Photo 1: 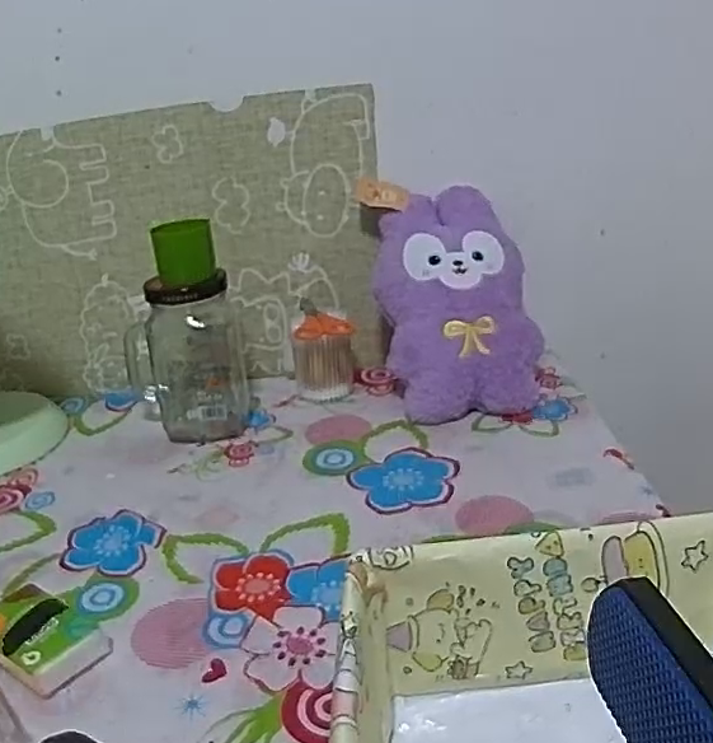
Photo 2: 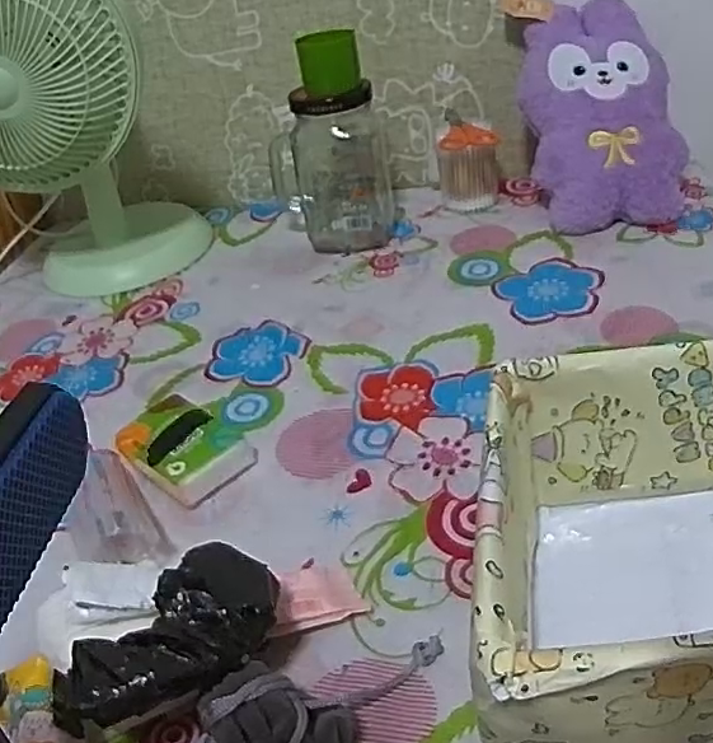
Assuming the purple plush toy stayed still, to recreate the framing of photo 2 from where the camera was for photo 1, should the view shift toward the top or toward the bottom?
toward the bottom
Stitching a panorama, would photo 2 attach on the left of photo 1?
yes
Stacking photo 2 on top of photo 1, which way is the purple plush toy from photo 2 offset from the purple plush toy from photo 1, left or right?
right
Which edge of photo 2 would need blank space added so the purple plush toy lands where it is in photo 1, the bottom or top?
top
